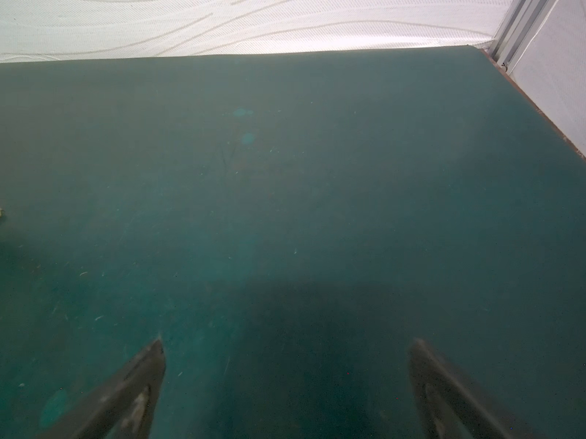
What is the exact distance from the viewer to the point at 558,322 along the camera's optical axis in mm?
159

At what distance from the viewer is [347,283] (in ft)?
0.552

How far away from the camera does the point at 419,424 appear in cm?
12.9

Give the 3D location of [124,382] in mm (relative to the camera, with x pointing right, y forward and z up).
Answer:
(-53, 74, -48)

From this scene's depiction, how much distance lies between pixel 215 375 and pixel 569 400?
0.185 m

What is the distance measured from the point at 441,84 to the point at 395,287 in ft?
0.870

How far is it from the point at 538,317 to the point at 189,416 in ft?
0.685

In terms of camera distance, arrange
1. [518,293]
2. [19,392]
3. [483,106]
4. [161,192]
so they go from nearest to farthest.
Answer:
[19,392], [518,293], [161,192], [483,106]

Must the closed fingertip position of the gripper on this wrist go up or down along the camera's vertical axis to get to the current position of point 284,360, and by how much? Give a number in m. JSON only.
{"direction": "down", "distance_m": 0.026}

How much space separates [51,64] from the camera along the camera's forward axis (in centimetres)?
33.7

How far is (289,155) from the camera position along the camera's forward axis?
0.235 metres

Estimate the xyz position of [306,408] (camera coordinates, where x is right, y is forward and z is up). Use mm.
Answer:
(6, 130, -92)

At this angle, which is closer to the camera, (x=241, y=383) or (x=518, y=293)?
(x=241, y=383)

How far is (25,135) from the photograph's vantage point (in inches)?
9.78

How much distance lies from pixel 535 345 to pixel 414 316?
0.065 m

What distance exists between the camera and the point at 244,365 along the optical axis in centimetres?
14.0

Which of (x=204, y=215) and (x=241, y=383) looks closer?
(x=241, y=383)

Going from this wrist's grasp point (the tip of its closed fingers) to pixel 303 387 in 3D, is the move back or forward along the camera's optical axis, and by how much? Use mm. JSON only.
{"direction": "forward", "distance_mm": 39}

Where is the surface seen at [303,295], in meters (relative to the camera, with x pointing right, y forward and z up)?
(0.007, 0.163, -0.046)

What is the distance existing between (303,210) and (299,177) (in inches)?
1.35

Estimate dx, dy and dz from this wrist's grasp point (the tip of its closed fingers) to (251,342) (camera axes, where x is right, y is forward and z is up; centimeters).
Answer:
(-1.9, 5.1, -1.9)

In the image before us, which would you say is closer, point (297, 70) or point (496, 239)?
point (496, 239)

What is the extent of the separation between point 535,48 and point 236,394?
45.5cm

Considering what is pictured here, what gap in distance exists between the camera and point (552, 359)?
14.8 cm

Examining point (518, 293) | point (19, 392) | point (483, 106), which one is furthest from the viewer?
point (483, 106)

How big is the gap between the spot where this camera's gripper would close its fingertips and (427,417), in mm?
51

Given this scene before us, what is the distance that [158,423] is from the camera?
4.88 inches
